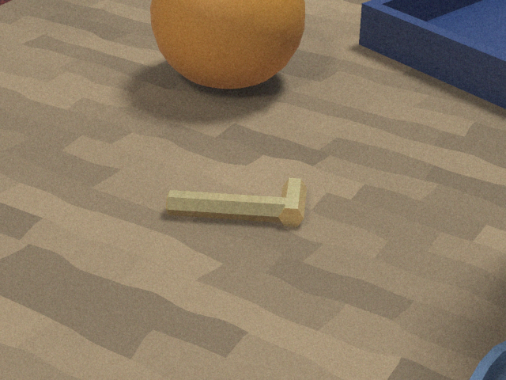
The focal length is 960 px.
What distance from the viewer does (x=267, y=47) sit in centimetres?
39.0

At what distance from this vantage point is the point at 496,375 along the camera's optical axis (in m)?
0.27

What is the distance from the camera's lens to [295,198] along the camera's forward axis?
333 millimetres

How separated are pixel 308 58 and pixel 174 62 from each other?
75mm

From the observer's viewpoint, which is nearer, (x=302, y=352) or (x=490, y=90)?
(x=302, y=352)

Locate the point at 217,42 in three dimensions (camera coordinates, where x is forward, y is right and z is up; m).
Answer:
(0.384, -0.014, 0.059)

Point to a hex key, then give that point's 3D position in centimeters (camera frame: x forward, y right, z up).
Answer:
[243, 205], at (33.1, -0.3, -0.5)

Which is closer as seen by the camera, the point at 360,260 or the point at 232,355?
the point at 232,355

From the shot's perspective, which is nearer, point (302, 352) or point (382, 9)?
point (302, 352)

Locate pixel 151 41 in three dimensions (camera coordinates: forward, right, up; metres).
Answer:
(0.463, -0.049, 0.071)

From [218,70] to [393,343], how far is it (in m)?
0.16

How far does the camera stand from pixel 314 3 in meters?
0.51

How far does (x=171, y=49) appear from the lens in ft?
1.30

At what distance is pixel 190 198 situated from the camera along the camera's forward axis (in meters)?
0.33

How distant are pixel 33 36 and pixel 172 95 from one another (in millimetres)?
94

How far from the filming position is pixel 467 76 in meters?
0.42

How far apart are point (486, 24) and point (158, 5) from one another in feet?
0.57

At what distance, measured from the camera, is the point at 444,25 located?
0.47 meters
